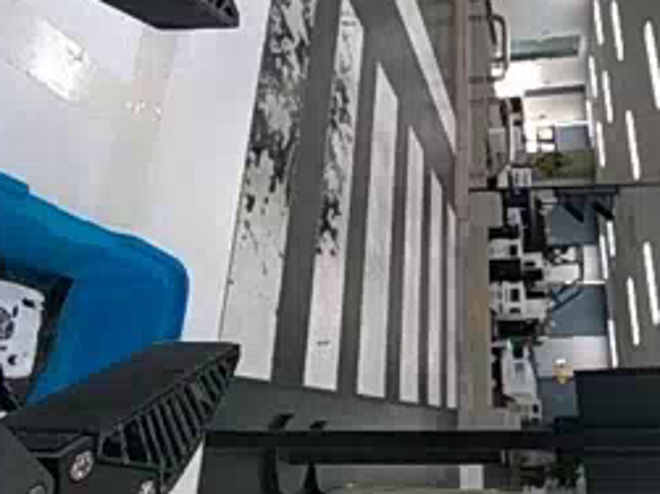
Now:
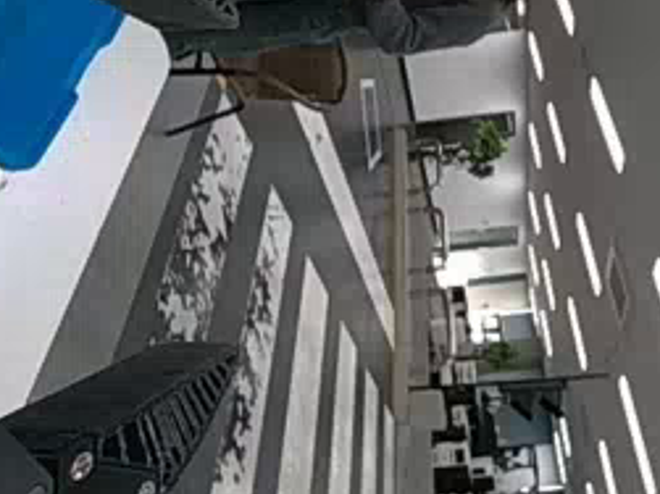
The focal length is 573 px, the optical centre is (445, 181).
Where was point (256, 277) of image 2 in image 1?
[335, 81]
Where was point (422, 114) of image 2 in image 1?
out of view
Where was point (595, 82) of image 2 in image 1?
out of view
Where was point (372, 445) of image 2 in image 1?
[437, 238]
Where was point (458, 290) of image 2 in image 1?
[516, 100]
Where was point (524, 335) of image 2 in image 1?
[578, 145]
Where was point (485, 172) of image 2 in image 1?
out of view
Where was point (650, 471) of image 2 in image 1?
out of view
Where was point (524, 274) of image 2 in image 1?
[582, 86]
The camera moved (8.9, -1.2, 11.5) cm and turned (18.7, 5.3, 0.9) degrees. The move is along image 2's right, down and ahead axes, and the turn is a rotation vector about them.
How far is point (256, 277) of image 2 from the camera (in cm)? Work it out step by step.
In image 1: (335, 81)
Lens distortion: small
Without the rotation = (335, 81) rotated by (-18.7, -5.3, -0.9) degrees = (279, 272)
Disparity in x = 279 - 256 = 23 px
Pixels from centre = 279 - 445 = -166 px
Depth = (focal length · move right - pixels from centre · move ahead) / disparity = (573 · 8.9 - (-166) · 11.5) / 23 = (5099.7 - (-1909)) / 23 = 7008.7 / 23 = 304.7 cm
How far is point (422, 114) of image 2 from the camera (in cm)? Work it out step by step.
In image 1: out of view, so can't triangulate
Depth by eye ≈ 1063.0 cm
